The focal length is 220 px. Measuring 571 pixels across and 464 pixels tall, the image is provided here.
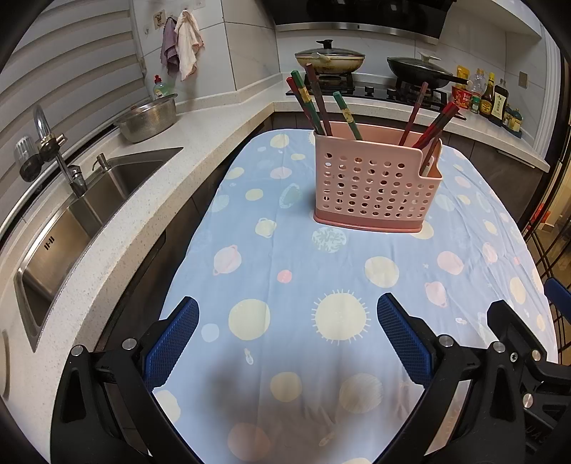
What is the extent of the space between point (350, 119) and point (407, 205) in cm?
15.5

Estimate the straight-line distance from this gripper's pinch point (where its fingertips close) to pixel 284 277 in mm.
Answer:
155

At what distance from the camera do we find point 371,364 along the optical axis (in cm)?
19.5

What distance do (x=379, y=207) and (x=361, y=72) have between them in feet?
3.684

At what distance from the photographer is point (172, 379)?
0.632ft

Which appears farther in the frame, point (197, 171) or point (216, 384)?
point (197, 171)

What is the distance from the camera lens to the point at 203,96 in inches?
28.91

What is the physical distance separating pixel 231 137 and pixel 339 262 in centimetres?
40.1

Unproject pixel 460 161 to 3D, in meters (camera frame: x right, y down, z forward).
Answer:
(0.508, -0.204, 0.466)

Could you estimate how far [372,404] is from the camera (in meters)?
0.163

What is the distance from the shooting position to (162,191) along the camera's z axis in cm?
34.9

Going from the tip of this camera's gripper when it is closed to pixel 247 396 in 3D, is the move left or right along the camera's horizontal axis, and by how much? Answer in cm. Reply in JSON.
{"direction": "left", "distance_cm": 4.1}

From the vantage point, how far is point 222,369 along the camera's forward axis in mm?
205

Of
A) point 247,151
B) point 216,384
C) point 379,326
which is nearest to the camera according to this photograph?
point 216,384

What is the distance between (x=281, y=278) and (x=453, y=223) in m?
0.322

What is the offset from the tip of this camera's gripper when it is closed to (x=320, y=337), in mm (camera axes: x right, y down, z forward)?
(39, 84, 95)

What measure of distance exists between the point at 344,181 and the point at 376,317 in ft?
0.586

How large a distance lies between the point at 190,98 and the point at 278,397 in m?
1.017

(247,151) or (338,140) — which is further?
(247,151)

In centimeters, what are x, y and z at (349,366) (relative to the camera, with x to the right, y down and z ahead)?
(6.9, 14.6, 19.8)

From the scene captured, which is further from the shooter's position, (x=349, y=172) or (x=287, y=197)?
(x=287, y=197)

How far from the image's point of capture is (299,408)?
0.171 m

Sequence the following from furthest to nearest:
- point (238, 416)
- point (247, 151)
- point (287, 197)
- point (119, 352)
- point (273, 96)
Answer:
point (273, 96)
point (247, 151)
point (287, 197)
point (238, 416)
point (119, 352)

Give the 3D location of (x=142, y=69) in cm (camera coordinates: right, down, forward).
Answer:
(-66.5, -75.1, 64.0)

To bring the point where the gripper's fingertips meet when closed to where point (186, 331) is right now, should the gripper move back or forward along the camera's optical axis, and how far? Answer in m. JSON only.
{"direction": "back", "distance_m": 0.044}

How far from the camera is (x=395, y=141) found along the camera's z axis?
27.2 centimetres

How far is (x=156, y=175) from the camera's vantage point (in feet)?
1.318
